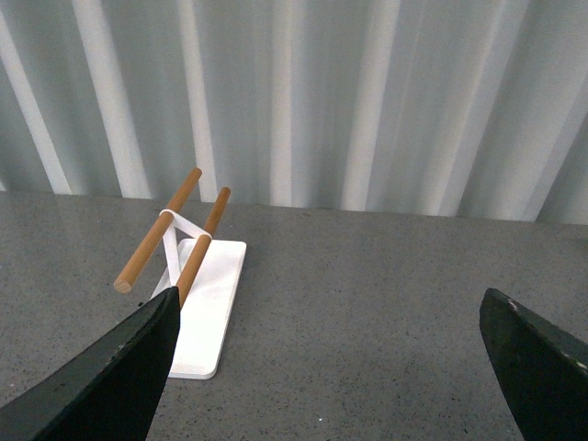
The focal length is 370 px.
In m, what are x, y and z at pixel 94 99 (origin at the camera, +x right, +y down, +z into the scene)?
(-0.344, -0.217, 0.625)

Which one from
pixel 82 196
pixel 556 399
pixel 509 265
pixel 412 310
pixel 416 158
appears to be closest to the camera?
pixel 556 399

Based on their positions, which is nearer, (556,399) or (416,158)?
(556,399)

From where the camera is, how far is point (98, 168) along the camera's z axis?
2.300ft

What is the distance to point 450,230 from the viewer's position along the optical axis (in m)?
0.670

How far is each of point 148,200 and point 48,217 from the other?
0.558ft

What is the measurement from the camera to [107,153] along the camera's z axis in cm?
68.0

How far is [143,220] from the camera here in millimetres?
651

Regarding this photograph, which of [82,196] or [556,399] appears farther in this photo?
[82,196]

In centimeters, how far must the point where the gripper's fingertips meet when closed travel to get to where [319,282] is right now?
42.7

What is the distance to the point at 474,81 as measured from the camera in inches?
22.56

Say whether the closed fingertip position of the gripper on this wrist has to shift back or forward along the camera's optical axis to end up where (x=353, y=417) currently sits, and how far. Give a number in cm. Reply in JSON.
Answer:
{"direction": "forward", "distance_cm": 25.2}

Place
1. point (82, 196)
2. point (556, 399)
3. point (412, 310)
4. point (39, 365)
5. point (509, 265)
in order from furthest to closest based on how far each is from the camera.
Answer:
point (82, 196) → point (509, 265) → point (412, 310) → point (39, 365) → point (556, 399)

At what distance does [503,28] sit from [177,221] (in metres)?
0.531

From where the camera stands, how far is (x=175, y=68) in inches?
23.04

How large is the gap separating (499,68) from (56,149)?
75.4 cm

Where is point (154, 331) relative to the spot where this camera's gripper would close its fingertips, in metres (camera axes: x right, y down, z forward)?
(-0.040, 0.003, -0.019)

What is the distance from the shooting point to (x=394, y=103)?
603mm

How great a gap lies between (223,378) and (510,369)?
1.138ft

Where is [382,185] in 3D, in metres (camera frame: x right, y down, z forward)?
(0.163, -0.075, 0.676)

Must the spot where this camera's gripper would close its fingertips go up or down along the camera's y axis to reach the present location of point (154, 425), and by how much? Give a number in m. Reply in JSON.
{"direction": "down", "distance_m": 0.164}

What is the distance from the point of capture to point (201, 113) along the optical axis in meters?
0.610

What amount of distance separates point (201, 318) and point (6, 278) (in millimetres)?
292

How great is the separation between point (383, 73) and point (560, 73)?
0.283m

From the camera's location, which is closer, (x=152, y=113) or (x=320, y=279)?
(x=320, y=279)

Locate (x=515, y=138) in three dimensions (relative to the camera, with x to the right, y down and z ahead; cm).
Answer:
(39.1, -15.4, 64.0)

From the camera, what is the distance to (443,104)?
23.74 inches
